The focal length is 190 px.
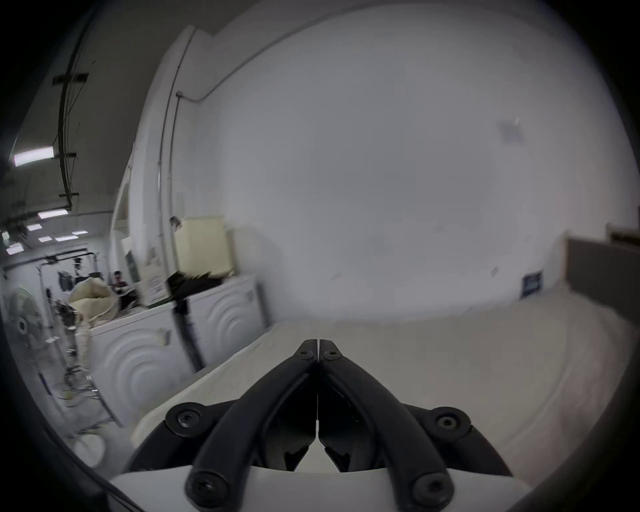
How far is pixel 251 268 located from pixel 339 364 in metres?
1.541

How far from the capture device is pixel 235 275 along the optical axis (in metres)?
1.602

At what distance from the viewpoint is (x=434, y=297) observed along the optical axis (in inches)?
37.37

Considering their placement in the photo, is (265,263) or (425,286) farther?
(265,263)

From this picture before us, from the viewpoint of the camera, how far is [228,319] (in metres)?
1.055

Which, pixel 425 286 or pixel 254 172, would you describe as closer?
pixel 425 286

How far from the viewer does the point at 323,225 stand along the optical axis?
1.181m

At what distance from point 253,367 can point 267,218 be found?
1.014 meters

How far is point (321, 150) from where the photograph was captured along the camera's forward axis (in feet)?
3.614

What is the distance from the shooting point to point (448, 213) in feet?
2.825

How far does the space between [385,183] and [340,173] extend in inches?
11.17

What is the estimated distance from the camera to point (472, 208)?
2.608ft

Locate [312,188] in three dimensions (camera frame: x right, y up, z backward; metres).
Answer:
(-0.050, 0.443, -1.171)

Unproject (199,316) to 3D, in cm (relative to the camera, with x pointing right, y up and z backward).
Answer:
(-65.8, -32.4, -87.4)

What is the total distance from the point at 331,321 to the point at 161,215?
179.4cm

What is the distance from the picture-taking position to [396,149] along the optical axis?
91.6cm

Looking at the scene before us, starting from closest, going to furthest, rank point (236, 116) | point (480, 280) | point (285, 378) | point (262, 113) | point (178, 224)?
point (285, 378) → point (480, 280) → point (178, 224) → point (262, 113) → point (236, 116)

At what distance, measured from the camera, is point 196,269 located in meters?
1.132

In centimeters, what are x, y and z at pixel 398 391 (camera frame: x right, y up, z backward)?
(24.0, -41.4, -45.6)

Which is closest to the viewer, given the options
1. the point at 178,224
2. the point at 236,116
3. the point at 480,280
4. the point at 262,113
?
the point at 480,280

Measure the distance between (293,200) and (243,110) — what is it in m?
1.115

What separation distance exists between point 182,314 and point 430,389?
1165mm

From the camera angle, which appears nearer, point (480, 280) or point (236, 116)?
point (480, 280)
